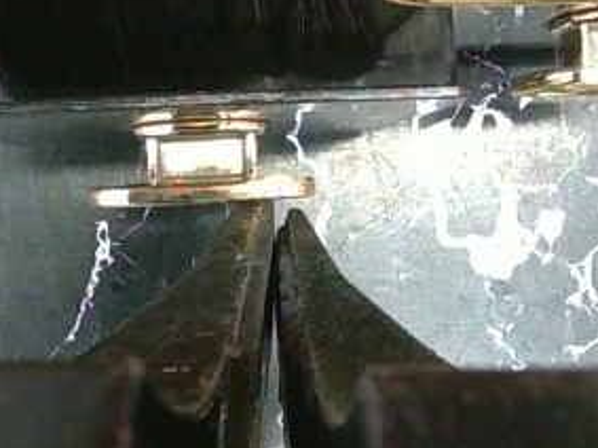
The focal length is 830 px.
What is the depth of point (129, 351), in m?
0.082
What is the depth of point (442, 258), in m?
0.190
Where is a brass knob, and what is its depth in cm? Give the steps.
Location: (197, 151)
Endpoints: (202, 110), (202, 203)
Span in pixels = 203 - 110 = 93 px
True span ≈ 1.5 cm
Depth = focal length · true span / span in pixels = 830 · 1.5 / 93 = 13.4 cm
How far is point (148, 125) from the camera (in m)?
0.132
